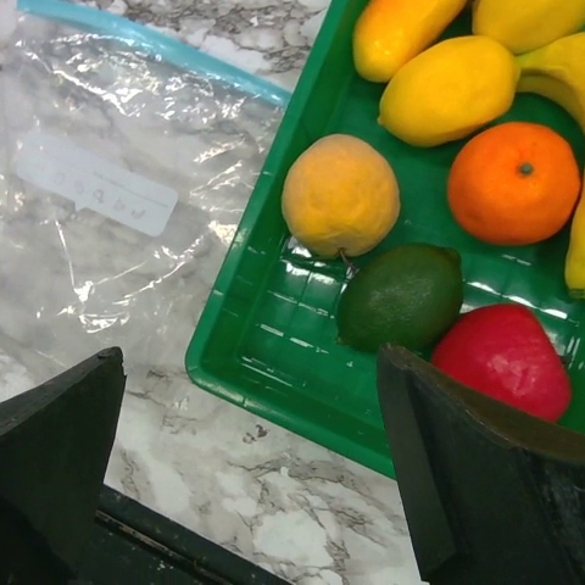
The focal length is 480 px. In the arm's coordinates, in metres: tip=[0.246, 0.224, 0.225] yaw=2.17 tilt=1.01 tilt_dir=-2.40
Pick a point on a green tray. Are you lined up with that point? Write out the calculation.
Green tray: pixel (265, 352)
Going straight down, the gripper lands at: (330, 357)
Gap right in the image: about -0.049 m
Gap up in the image: about 0.003 m
Image right, in the arm's axes = (cos(yaw), sin(yaw)) = (cos(2.17), sin(2.17)) = (-0.564, 0.826)
Image up, in the arm's axes = (-sin(yaw), cos(yaw)) = (-0.826, -0.564)
Move = gap right * image right + gap up * image up = -0.049 * (-0.564, 0.826) + 0.003 * (-0.826, -0.564) = (0.025, -0.042) m
Goal = tip + move = (0.246, 0.224) + (0.025, -0.042) = (0.271, 0.182) m
Length of the move = sqrt(0.025^2 + (-0.042)^2) = 0.049 m
Lined up (within 0.02 m)? 0.049 >= 0.02, so no
